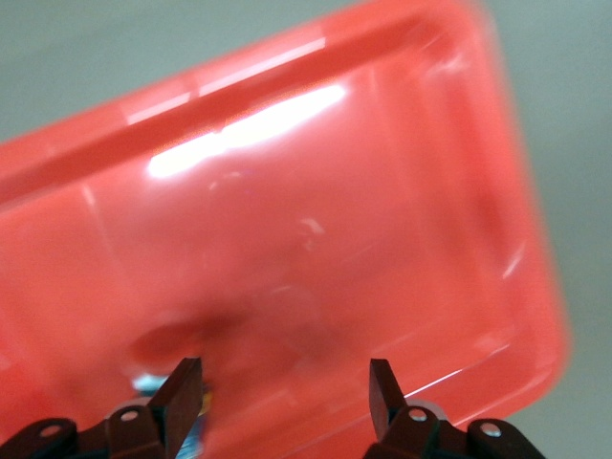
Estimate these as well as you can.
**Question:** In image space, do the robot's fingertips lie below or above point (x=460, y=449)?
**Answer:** Above.

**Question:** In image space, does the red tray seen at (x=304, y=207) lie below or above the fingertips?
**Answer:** Above.

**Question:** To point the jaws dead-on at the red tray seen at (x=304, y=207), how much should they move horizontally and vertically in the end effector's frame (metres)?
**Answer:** Right 0.008 m, then up 0.072 m.

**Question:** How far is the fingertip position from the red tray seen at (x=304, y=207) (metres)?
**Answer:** ~0.097 m.

